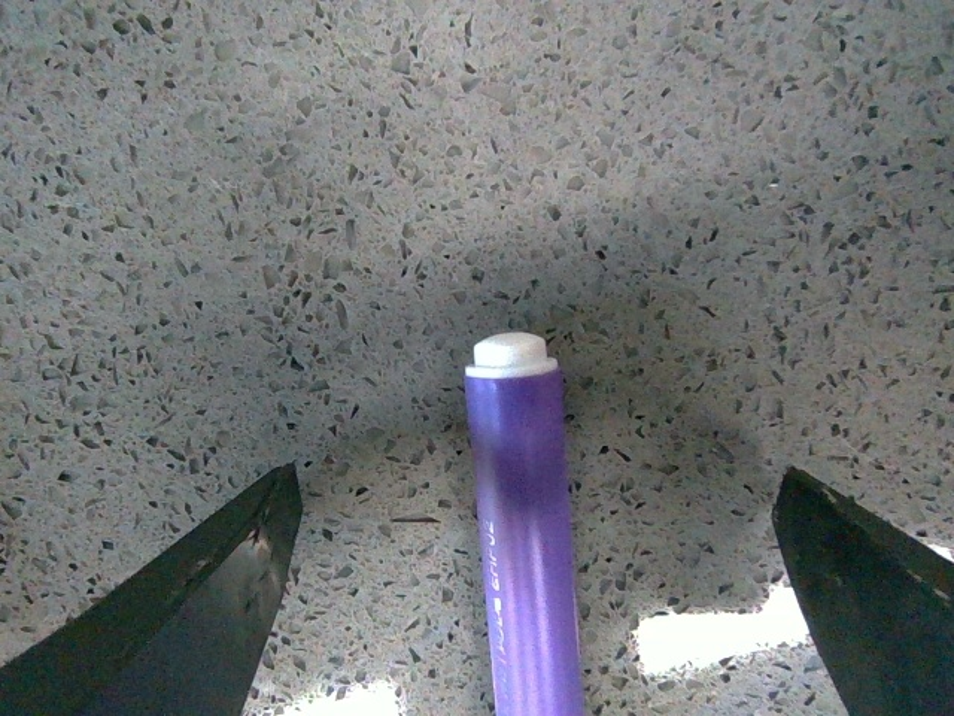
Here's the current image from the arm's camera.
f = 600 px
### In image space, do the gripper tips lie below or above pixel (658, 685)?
Above

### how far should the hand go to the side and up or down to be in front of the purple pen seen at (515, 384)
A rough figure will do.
0 centimetres to the left, 2 centimetres up

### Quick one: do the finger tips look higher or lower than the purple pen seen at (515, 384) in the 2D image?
Lower

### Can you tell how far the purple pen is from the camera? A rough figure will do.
About 9 centimetres

